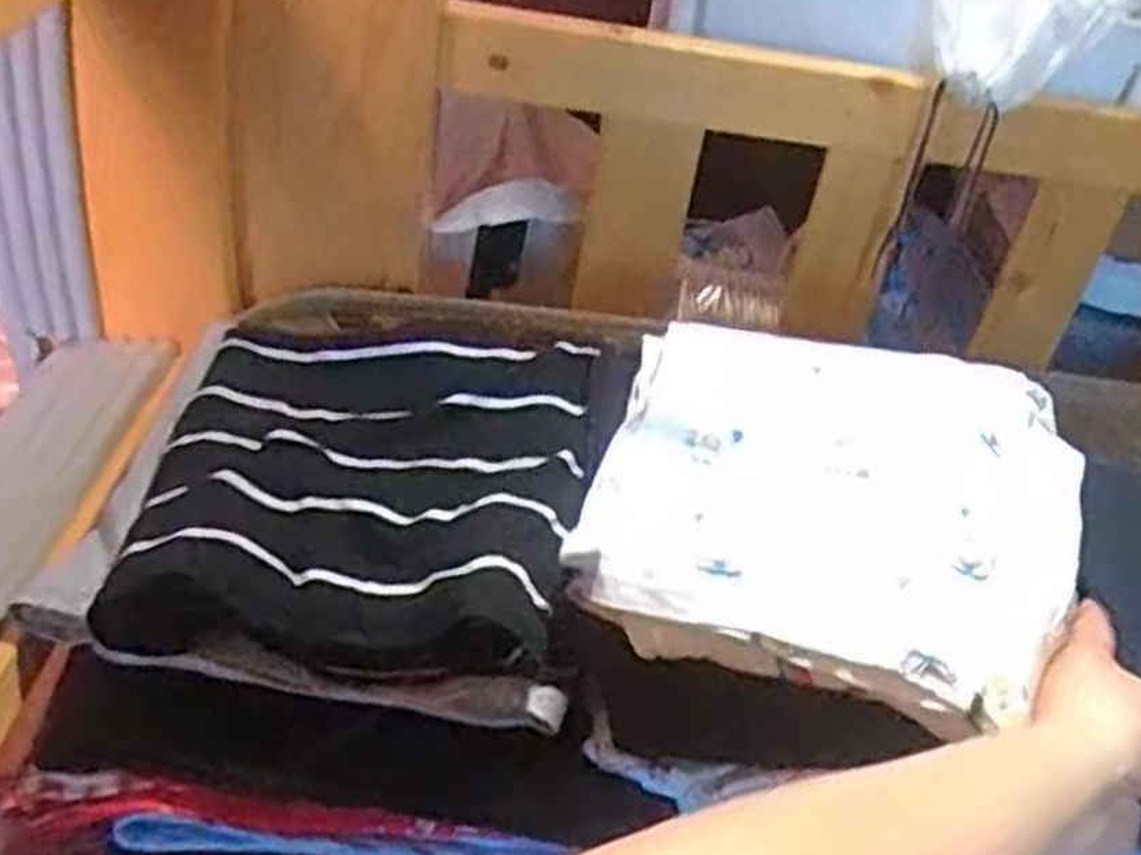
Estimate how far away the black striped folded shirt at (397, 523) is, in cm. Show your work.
Edges: (94, 638), (638, 343)
True size ≈ 28.4 cm
Size in the image = sqrt((638 - 94)^2 + (638 - 343)^2) = 619 px
Focal length ≈ 1070 px
Distance from the camera = focal length * true size / size in the image = 1070 * 28.4 / 619 = 49.1 cm
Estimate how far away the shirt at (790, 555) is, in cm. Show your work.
Edges: (596, 469), (1076, 598)
True size ≈ 21.9 cm
Size in the image = sqrt((1076 - 596)^2 + (598 - 469)^2) = 497 px
Distance from the camera = focal length * true size / size in the image = 1070 * 21.9 / 497 = 47.1 cm
